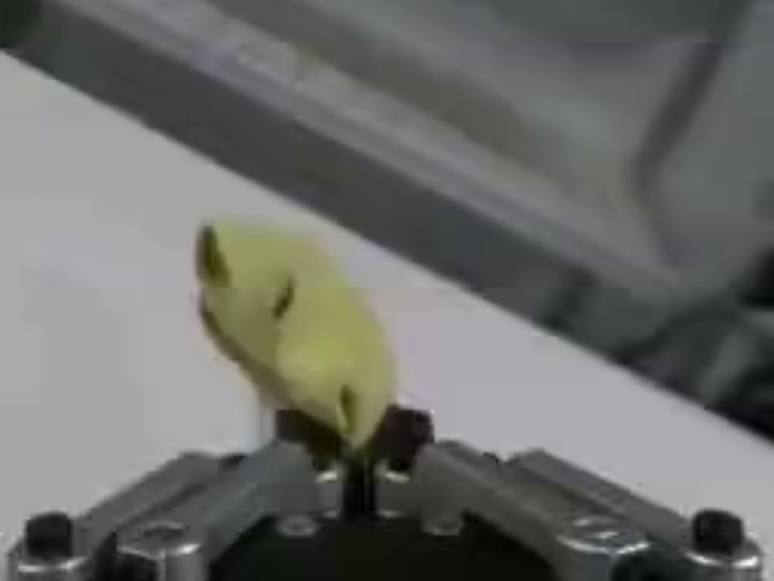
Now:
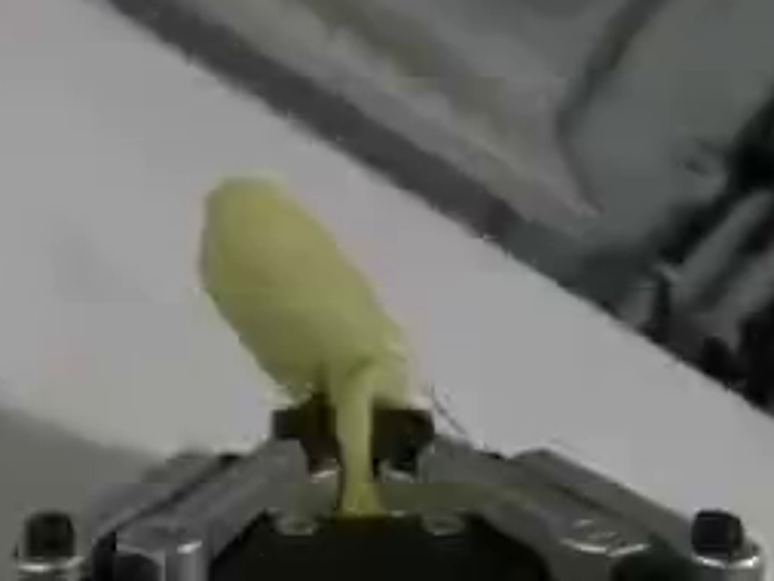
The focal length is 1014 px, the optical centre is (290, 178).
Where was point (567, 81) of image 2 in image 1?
[642, 134]
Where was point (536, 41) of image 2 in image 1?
[607, 97]
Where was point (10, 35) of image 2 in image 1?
[71, 174]
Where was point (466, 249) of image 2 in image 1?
[521, 336]
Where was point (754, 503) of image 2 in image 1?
out of view
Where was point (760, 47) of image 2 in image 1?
out of view
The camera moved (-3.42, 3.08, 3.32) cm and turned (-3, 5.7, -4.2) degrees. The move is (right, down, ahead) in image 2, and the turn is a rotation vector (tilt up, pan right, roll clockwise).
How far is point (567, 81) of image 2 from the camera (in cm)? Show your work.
In image 1: (642, 134)
Lens distortion: small
Without the rotation = (642, 134) rotated by (3, -5.7, 4.2) degrees = (537, 104)
Parallax in x = 537 - 567 = -30 px
Pixels from centre = 537 - 290 = 247 px
Depth = (focal length · move right - pixels from centre · move ahead) / parallax = (1014 · (-3.42) - 247 · 3.32) / (-30) = (-3467.88 - 820.04) / (-30) = -4287.92 / (-30) = 142.9 cm
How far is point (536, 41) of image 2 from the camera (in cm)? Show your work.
In image 1: (607, 97)
Lens distortion: small
Without the rotation = (607, 97) rotated by (3, -5.7, 4.2) degrees = (507, 65)
Parallax in x = 507 - 536 = -29 px
Pixels from centre = 507 - 290 = 217 px
Depth = (focal length · move right - pixels from centre · move ahead) / parallax = (1014 · (-3.42) - 217 · 3.32) / (-29) = (-3467.88 - 720.44) / (-29) = -4188.32 / (-29) = 144.4 cm
